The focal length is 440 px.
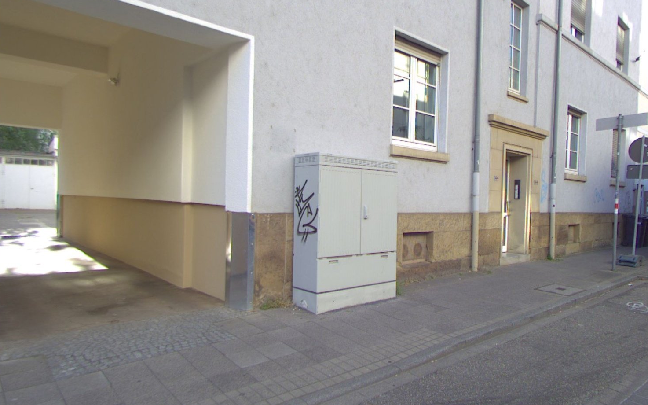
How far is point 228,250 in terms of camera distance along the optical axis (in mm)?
5499

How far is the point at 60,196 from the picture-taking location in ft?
43.1

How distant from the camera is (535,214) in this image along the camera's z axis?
9.81 meters

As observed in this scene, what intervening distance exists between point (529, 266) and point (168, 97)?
293 inches

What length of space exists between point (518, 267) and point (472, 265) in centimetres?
117

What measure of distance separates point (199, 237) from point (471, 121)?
17.1ft

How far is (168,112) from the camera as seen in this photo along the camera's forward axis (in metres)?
6.74

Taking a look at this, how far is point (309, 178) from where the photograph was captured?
209 inches

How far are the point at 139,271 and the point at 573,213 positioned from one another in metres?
10.5

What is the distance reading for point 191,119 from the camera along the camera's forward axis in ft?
21.0

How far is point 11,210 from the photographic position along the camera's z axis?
22.6 m

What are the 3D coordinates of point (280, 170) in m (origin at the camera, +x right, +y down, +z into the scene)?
(-0.52, -0.39, 5.45)

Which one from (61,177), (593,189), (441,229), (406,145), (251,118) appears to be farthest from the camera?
(61,177)

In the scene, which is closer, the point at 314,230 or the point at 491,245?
the point at 314,230

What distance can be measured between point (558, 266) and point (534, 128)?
299 centimetres

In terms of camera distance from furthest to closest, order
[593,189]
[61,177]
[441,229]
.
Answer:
[61,177] > [593,189] > [441,229]

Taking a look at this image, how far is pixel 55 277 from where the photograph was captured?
6.93 metres

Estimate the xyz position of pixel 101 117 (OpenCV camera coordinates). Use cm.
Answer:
(-472, -175, 971)

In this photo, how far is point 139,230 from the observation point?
26.2 feet

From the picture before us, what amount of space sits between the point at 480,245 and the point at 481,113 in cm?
242

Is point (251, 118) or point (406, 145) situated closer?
point (251, 118)

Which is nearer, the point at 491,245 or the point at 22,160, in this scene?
the point at 491,245

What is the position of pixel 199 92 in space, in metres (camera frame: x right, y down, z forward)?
(-1.71, -1.47, 6.21)
